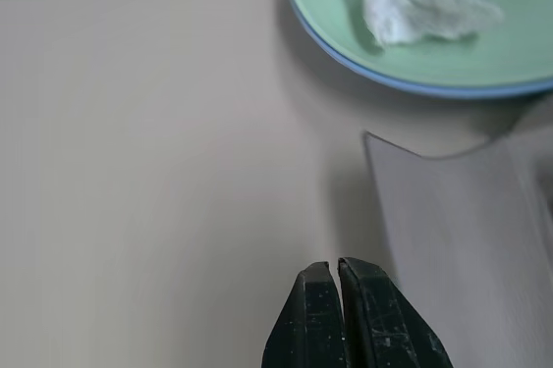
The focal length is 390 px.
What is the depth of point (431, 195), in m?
0.148
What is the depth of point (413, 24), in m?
0.164
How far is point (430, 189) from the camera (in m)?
0.149
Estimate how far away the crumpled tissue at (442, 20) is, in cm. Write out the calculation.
Physical size ≈ 5.6 cm
Edges: (364, 20), (502, 20)
Apparent size = 502 - 364 = 138 px
Depth = focal length · physical size / apparent size = 390 · 5.6 / 138 = 15.8 cm
